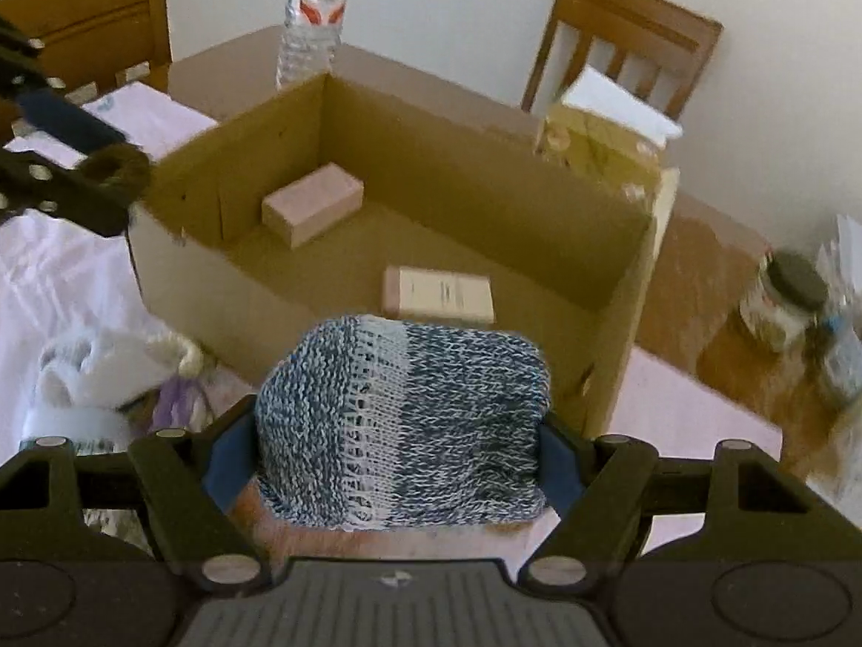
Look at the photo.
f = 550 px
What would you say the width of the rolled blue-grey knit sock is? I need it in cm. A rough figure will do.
Somewhere near 7cm.
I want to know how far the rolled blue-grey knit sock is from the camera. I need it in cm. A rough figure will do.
About 12cm.
